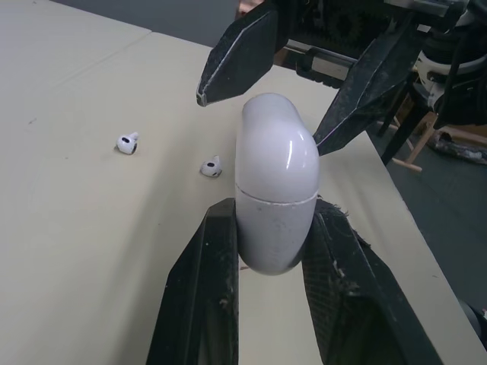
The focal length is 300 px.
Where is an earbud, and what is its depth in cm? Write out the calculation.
Location: (210, 169)
Edges: (200, 169), (220, 165)
Apparent span = sqrt((220 - 200)^2 + (169 - 165)^2) = 20 px
Physical span ≈ 1.7 cm
Depth = focal length * physical span / apparent span = 300 * 1.7 / 20 = 25.5 cm
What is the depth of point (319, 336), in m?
0.070
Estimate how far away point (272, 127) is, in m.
0.070
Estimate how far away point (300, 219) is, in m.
0.071
